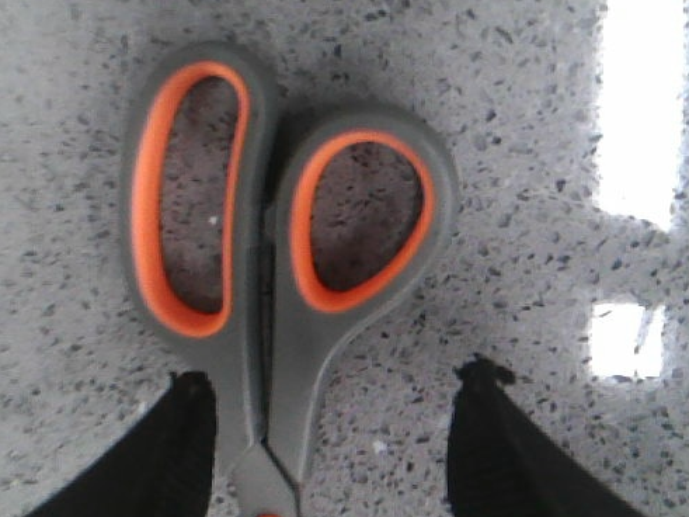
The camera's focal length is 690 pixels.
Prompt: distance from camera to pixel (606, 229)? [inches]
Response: 6.1 inches

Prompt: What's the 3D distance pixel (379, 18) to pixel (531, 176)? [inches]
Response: 1.9 inches

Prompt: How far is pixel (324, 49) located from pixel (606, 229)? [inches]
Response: 3.0 inches

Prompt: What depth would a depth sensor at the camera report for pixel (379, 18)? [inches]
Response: 6.0 inches

